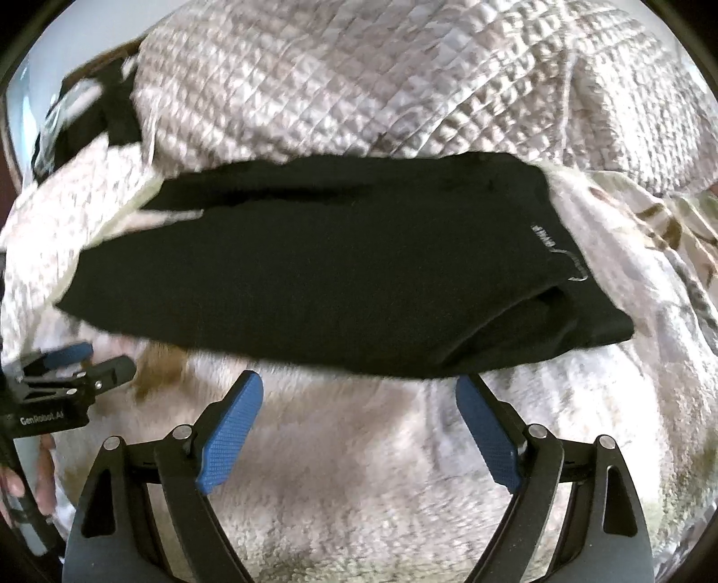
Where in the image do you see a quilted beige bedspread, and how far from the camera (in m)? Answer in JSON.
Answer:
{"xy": [381, 84], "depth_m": 0.321}

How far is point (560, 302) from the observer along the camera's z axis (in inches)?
5.51

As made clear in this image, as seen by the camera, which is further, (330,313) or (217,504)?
(330,313)

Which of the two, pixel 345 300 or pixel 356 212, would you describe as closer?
pixel 345 300

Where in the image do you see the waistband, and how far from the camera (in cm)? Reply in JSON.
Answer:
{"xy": [545, 237], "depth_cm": 18.8}

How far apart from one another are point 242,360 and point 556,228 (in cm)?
27.6

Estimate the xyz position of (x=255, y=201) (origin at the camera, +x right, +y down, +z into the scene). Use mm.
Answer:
(-111, -108, 274)

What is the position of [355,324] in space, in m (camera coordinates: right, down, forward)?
(-0.001, 0.013, 0.150)

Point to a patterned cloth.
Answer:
(672,224)

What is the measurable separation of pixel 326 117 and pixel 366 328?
0.38 m

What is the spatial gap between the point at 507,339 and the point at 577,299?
0.06 meters

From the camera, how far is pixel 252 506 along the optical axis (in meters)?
0.09

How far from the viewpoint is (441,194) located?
0.24 metres

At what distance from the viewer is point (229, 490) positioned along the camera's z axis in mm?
95

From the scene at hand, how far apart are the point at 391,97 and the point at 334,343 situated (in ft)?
1.24

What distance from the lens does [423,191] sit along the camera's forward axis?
249 mm

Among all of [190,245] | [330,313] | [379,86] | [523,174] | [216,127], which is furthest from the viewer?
[216,127]

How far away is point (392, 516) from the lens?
8.5 cm

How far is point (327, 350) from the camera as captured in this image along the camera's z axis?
0.463 feet

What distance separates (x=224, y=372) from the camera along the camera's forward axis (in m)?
0.14
